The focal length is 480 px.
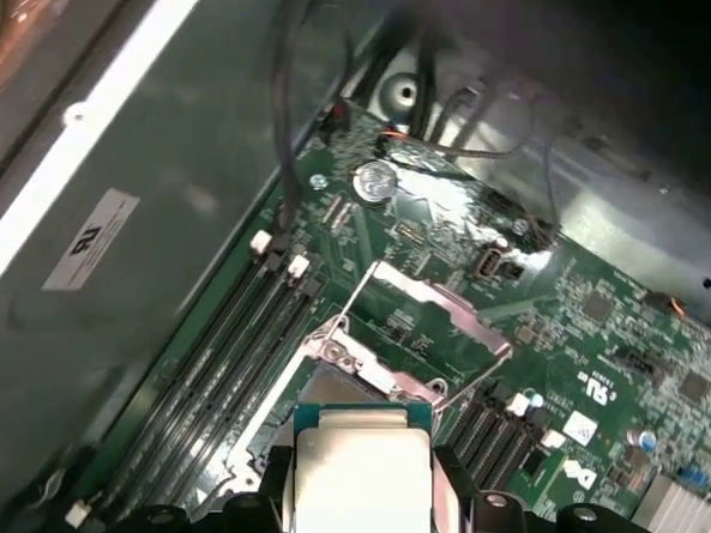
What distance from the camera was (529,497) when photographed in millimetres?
196

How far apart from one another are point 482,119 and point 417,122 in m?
0.04

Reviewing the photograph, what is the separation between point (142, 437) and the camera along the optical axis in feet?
0.72

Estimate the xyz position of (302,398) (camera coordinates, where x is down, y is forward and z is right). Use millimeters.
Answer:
(62, 221, -25)

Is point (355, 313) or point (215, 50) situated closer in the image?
point (215, 50)

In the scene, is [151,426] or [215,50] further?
[151,426]

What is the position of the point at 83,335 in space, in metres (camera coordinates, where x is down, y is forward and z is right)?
(0.022, 0.150, -0.088)

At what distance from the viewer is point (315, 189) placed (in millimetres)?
234

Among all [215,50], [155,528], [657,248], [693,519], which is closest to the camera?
[155,528]

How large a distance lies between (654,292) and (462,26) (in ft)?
0.54

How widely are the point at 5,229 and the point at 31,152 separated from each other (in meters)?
0.01

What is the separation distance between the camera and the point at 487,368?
0.23 meters

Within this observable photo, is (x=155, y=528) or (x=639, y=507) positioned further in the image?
(x=639, y=507)

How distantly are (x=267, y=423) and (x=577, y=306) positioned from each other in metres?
0.16

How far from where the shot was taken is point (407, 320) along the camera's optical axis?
0.749 feet

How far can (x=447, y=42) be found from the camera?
254 mm

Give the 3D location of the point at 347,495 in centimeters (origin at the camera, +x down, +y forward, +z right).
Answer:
(6.9, 14.2, -0.3)

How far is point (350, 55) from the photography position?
0.748 feet

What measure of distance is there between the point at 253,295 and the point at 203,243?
3.7cm

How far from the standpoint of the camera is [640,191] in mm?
250

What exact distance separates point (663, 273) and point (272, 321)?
0.659ft

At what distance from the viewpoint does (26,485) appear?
0.19 m

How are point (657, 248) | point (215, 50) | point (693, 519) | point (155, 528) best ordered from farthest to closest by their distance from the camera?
point (657, 248), point (693, 519), point (215, 50), point (155, 528)
